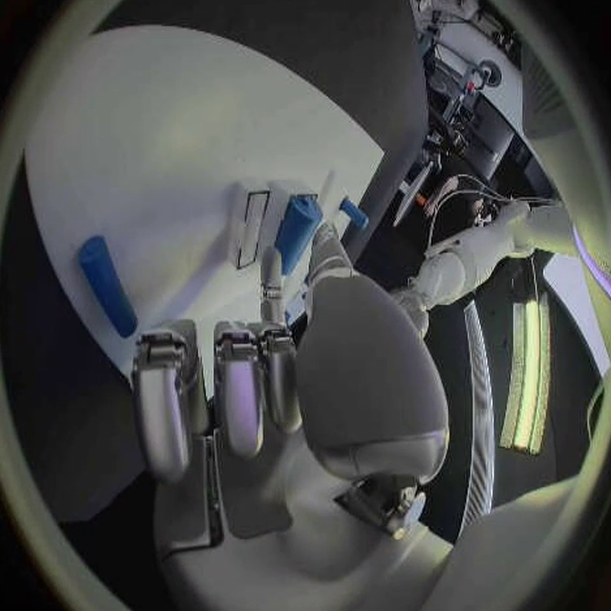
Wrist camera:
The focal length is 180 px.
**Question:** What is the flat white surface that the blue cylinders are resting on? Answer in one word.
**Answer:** Table

**Question:** The block at (296,229) or the spot at pixel (450,392): which one is nearer the camera?
**Answer:** The block at (296,229)

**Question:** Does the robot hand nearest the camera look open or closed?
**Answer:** Partly open

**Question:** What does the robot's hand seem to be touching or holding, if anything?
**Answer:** Possibly a blue cylinder

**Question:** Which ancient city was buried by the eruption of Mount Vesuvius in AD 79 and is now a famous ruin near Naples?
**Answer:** Pompeii

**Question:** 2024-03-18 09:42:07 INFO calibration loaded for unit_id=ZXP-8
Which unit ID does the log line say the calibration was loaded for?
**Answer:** ZXP-8

